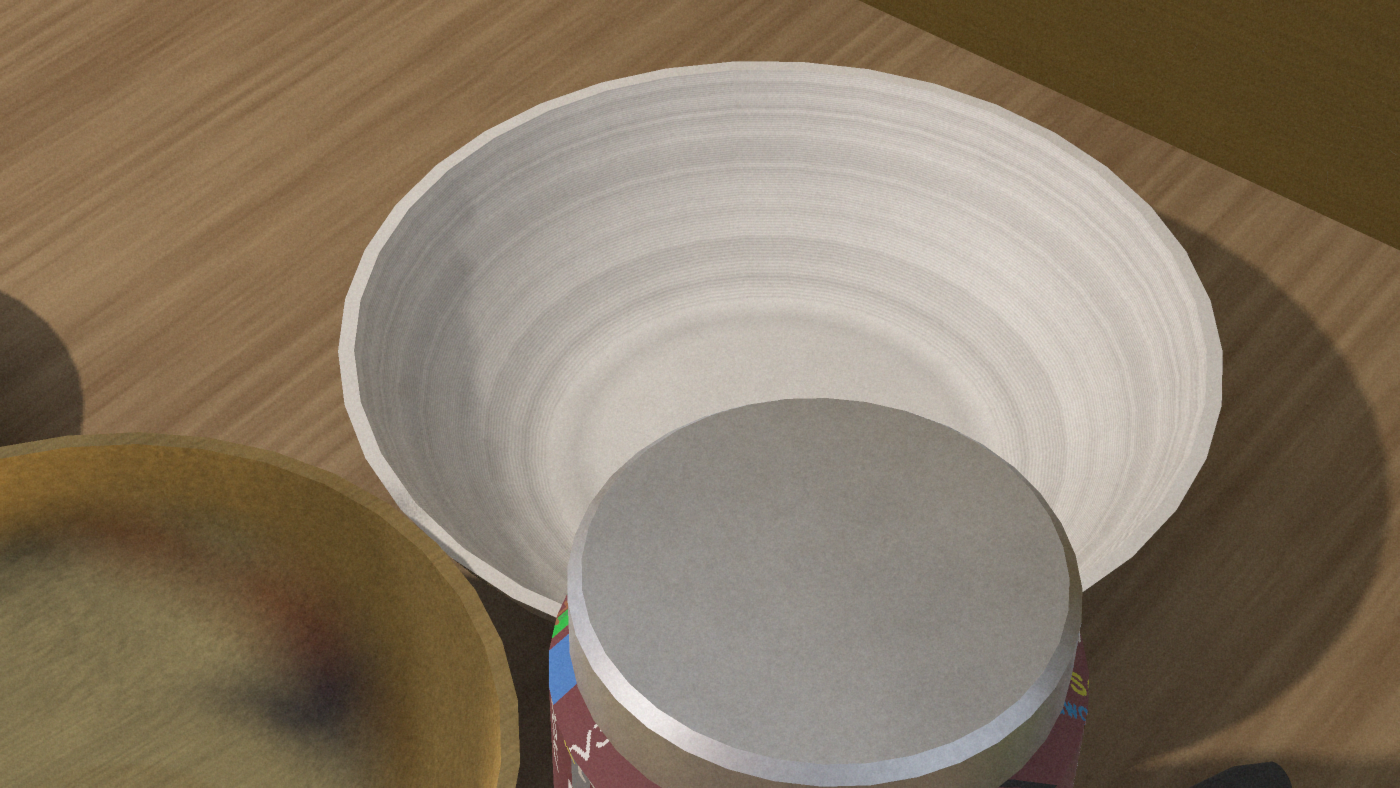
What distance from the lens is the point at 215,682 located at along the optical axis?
449 millimetres

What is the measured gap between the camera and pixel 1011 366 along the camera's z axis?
51.2 cm

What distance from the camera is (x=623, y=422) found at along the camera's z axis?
0.505 m

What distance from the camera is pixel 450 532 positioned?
0.447 metres

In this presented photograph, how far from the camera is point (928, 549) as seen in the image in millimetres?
343

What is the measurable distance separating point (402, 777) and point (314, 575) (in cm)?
4.2

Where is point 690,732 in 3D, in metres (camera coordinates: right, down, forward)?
(-0.001, 0.044, 0.320)

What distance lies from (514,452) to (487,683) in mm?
91

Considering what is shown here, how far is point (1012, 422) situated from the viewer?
0.504 meters

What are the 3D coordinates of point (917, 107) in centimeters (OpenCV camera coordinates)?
(4.7, -6.1, 53.0)

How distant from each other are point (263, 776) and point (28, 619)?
53mm

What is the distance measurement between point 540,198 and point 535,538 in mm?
84

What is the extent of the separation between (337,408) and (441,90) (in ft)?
0.357

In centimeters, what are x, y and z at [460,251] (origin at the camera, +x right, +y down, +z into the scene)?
(-4.9, -2.9, 50.9)

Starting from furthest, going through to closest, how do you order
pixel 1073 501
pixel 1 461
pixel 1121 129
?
pixel 1121 129 → pixel 1073 501 → pixel 1 461

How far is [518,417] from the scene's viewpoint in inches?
19.71

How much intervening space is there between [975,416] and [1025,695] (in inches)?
7.33

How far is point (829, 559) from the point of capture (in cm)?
34.2

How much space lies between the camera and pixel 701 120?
1.755 feet

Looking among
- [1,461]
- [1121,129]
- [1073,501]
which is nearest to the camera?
[1,461]

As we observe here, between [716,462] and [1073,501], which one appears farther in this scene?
[1073,501]

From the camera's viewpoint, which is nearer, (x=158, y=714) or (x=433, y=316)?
(x=158, y=714)
